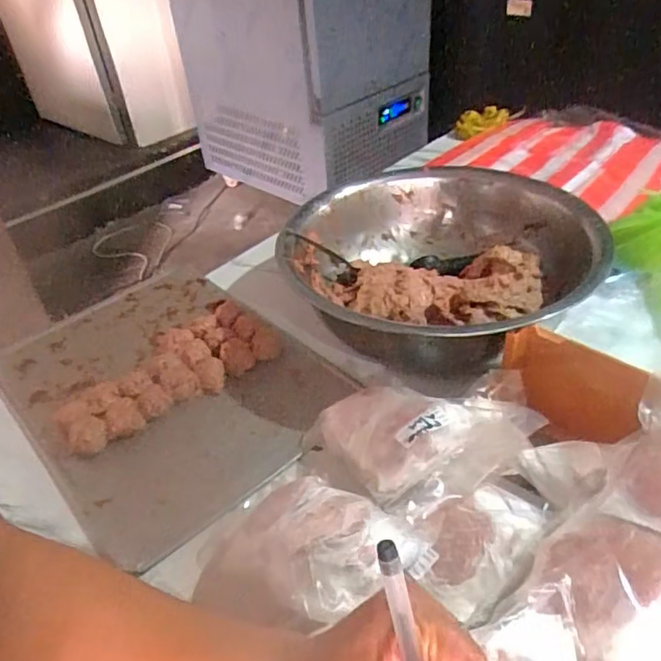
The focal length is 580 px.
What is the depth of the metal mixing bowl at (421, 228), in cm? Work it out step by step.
Edges: (284, 267), (611, 267)
True size: about 44.1 cm
Size in the image = 611 - 284 = 327 px
Distance from the camera = focal length * true size / size in the image = 580 * 44.1 / 327 = 78.2 cm
